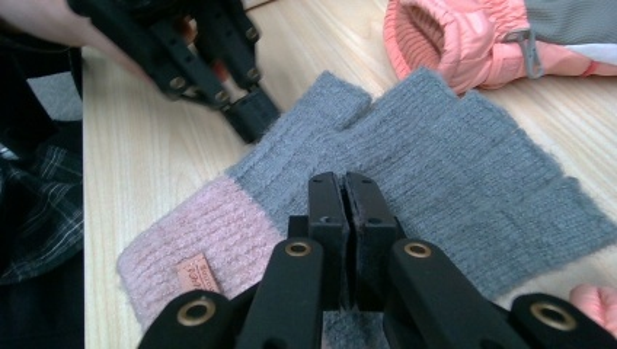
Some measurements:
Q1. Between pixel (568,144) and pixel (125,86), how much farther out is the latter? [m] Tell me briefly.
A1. Around 0.090 m deeper.

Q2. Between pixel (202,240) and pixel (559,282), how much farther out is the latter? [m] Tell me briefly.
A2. Around 0.030 m deeper.

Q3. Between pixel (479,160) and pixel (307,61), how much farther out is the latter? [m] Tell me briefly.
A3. Around 0.146 m deeper.

